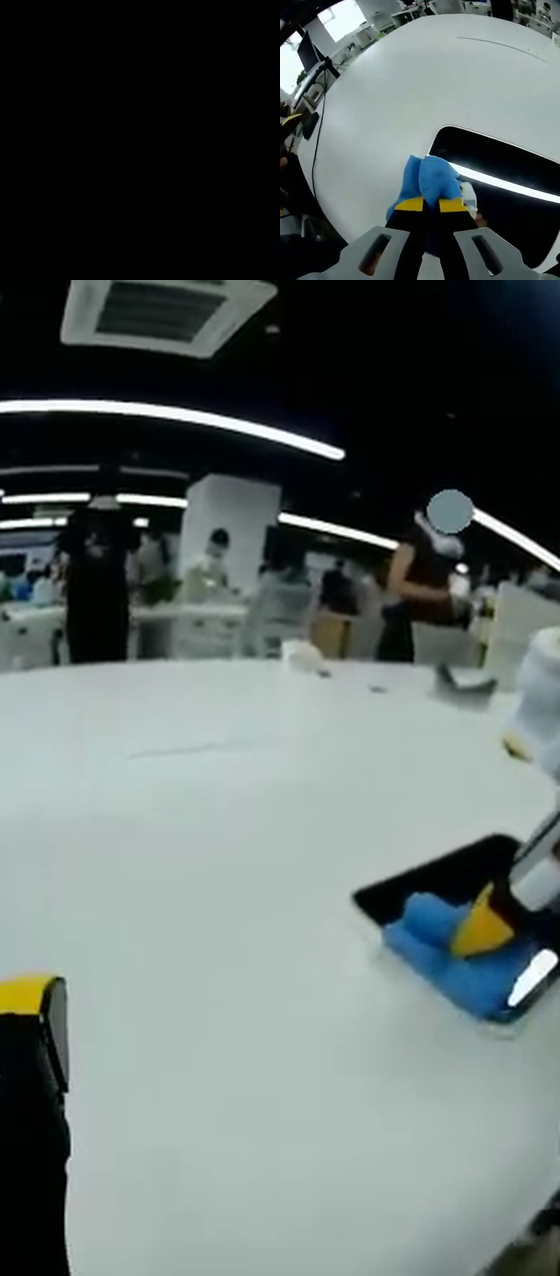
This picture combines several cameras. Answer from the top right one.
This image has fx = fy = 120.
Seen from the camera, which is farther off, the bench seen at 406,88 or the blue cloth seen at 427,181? bench
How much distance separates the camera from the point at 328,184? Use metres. 0.189
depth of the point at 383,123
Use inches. 7.8
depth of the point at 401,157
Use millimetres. 163
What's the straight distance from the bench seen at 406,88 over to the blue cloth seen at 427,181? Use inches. 7.0
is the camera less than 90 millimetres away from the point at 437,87 no
